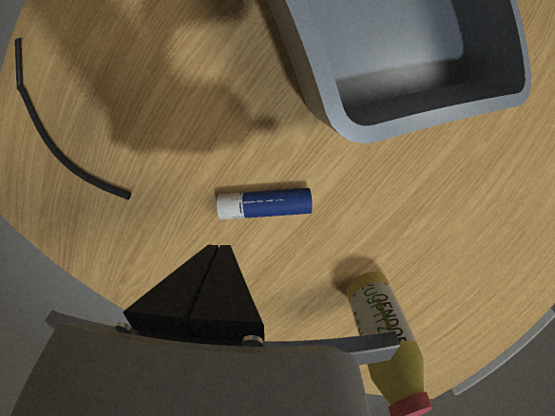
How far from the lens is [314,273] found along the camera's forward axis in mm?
221

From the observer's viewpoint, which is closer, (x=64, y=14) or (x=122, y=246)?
(x=64, y=14)

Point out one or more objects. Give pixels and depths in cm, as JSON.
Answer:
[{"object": "battery", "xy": [264, 203], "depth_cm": 16.8}, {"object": "bottle", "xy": [407, 361], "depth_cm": 13.8}, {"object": "bin", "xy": [402, 53], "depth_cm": 13.4}]

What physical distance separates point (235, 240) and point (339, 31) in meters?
0.173

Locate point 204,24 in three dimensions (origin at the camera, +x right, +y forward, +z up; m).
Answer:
(-0.045, 0.126, 0.118)

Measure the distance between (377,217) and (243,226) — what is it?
10.9 centimetres

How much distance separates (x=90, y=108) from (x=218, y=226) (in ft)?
0.462

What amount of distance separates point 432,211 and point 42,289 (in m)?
2.622

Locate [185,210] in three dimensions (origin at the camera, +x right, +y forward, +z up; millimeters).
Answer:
(-71, 187, -2)

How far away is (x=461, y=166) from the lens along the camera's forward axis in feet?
0.577

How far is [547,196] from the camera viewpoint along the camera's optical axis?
19.3 centimetres

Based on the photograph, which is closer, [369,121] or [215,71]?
[369,121]

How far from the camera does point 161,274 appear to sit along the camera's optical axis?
218 millimetres

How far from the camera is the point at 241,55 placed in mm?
138

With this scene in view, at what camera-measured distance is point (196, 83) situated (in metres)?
0.144

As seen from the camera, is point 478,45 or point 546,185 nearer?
point 478,45

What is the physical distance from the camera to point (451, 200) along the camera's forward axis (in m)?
0.191

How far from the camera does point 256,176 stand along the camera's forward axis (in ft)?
0.579
